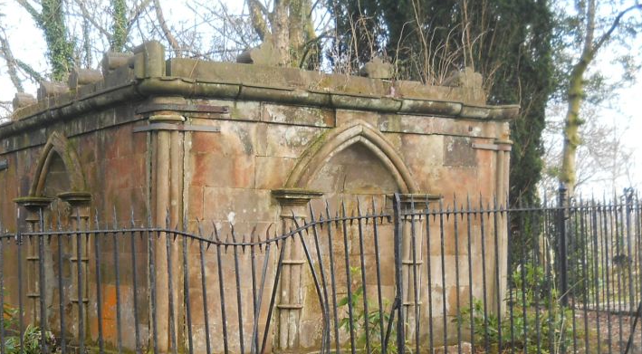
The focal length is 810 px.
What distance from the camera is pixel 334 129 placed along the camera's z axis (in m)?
9.29

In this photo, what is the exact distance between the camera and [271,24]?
59.7ft

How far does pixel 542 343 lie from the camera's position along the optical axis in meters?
9.77

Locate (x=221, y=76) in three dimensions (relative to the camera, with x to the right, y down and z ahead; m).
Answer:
(-1.07, -1.08, 8.64)

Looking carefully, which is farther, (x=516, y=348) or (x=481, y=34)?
(x=481, y=34)

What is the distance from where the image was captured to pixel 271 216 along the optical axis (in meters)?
8.92

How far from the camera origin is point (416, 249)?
9830mm

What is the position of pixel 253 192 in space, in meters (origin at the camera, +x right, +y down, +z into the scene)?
(-0.75, 0.17, 8.85)

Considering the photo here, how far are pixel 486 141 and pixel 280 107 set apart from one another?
3.04 m

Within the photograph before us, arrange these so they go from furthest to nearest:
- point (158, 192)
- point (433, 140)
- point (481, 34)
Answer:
point (481, 34)
point (433, 140)
point (158, 192)

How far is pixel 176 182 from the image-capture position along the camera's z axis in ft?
27.4

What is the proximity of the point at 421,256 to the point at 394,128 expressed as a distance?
1.58 meters

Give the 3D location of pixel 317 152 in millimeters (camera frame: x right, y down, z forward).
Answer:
(-42, -276, 9121)

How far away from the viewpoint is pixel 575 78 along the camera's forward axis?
17.7 meters

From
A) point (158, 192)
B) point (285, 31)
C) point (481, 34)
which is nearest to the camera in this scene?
point (158, 192)

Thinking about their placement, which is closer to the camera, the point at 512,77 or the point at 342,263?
the point at 342,263

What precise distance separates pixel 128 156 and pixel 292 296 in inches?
94.2

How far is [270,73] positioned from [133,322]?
3.17 m

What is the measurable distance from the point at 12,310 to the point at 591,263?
7.39 metres

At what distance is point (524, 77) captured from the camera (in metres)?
14.4

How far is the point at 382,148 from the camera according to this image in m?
9.62

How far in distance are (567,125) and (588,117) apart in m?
14.6

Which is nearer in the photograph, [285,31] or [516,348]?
[516,348]
